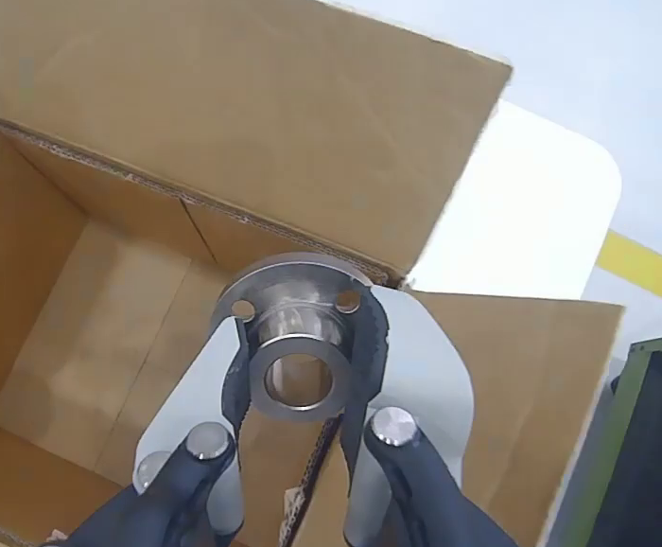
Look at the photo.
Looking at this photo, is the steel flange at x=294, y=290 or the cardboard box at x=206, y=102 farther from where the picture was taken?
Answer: That's the cardboard box.
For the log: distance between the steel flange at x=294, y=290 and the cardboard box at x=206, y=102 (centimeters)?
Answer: 17 centimeters
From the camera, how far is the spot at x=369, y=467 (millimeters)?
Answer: About 82 millimeters from the camera.
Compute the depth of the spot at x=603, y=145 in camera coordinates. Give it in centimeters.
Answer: 123 centimeters, roughly.
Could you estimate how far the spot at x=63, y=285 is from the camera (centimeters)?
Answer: It's 43 centimeters away.
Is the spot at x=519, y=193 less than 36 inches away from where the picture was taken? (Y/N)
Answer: Y
